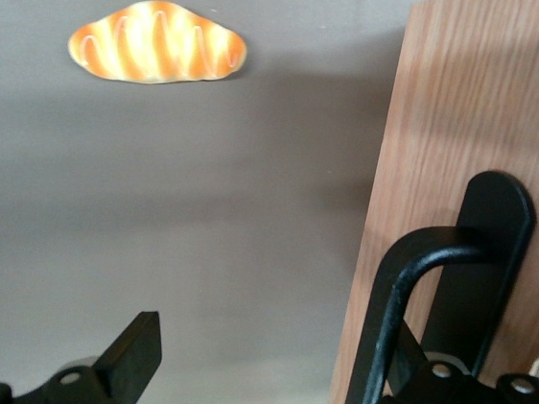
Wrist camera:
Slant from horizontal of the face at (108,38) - 19 deg
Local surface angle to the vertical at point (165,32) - 77 deg
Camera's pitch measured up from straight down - 24 deg
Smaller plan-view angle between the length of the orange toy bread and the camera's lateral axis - 2 deg
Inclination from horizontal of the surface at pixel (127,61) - 17 deg
